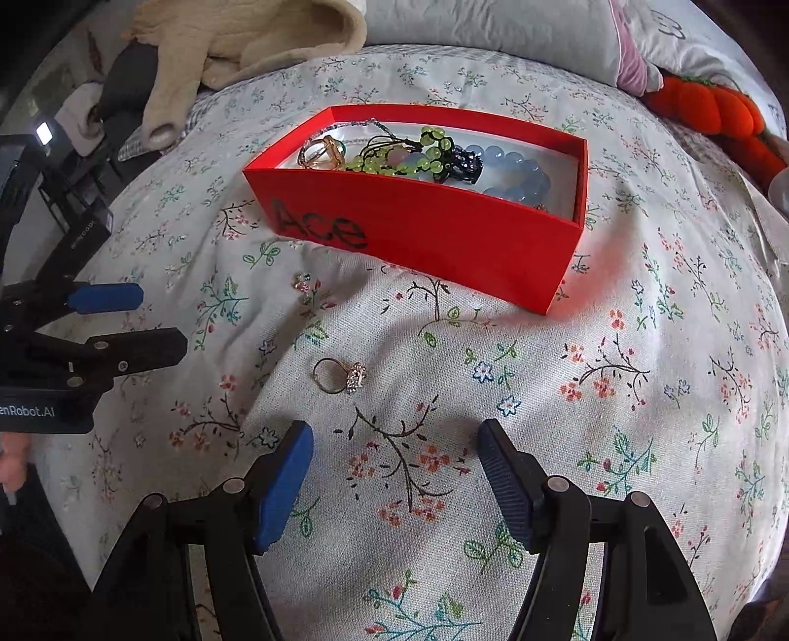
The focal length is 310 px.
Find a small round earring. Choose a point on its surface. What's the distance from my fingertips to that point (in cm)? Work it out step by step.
Where the fingertips would meet: at (398, 430), depth: about 12.9 cm
Small round earring: at (354, 374), depth: about 13.0 cm
Ahead = object depth - fingertip depth = 13.0 - 12.9 = 0.1 cm
Right of the fingertips: about -1.9 cm
Down from the fingertips: about -2.4 cm
Total distance = sqrt(ahead^2 + right^2 + down^2) = sqrt(0.1^2 + (-1.9)^2 + (-2.4)^2) = 3.1 cm
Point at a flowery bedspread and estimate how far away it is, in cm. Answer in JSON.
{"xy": [650, 381], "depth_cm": 11.6}
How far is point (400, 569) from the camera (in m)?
0.09
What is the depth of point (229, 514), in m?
0.06
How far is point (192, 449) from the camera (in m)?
0.12
